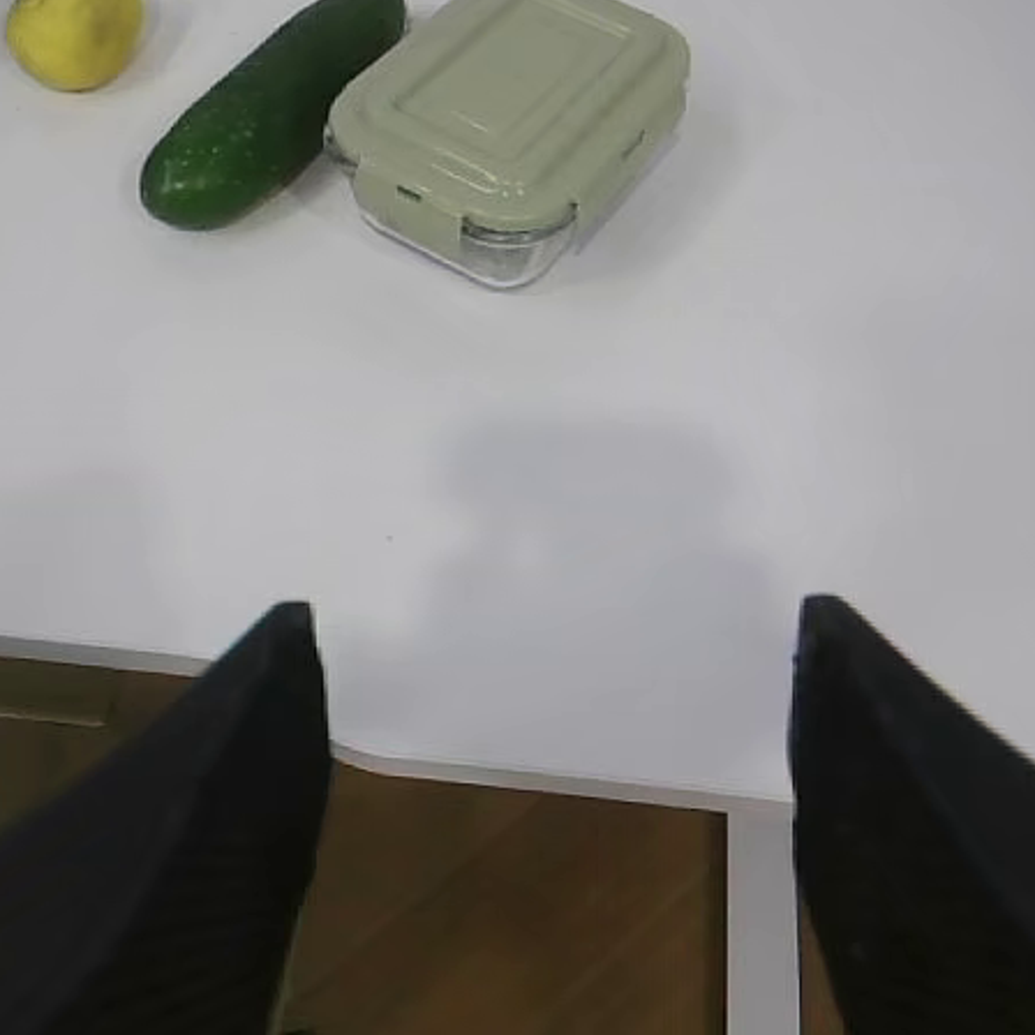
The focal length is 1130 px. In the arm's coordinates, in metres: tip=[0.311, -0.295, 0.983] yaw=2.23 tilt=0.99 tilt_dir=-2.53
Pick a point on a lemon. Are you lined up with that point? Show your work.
Lemon: at (77, 17)
Going straight down, the gripper lands at: (489, 967)
Error right in the image ≈ -0.173 m
Error up in the image ≈ 0.355 m
Image right, in the arm's axes = (cos(yaw), sin(yaw)) = (cos(2.23), sin(2.23)) = (-0.612, 0.790)
Image up, in the arm's axes = (-sin(yaw), cos(yaw)) = (-0.790, -0.612)
Move = error right × image right + error up × image up = -0.173 × (-0.612, 0.790) + 0.355 × (-0.790, -0.612) = (-0.175, -0.354) m
Goal = tip + move = (0.311, -0.295) + (-0.175, -0.354) = (0.136, -0.649) m
Length of the move = √((-0.175)² + (-0.354)²) = 0.395 m
Lined up (within 0.02 m)? 0.395 ≥ 0.02, so no
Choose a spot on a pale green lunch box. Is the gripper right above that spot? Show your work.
Pale green lunch box: at (511, 116)
Going straight down, the gripper lands at: (489, 967)
Error right in the image ≈ 0.003 m
Error up in the image ≈ 0.282 m
Image right, in the arm's axes = (cos(yaw), sin(yaw)) = (cos(2.23), sin(2.23)) = (-0.612, 0.790)
Image up, in the arm's axes = (-sin(yaw), cos(yaw)) = (-0.790, -0.612)
Move = error right × image right + error up × image up = 0.003 × (-0.612, 0.790) + 0.282 × (-0.790, -0.612) = (-0.225, -0.170) m
Goal = tip + move = (0.311, -0.295) + (-0.225, -0.170) = (0.086, -0.465) m
Length of the move = √((-0.225)² + (-0.170)²) = 0.282 m
Lined up (within 0.02 m)? 0.282 ≥ 0.02, so no
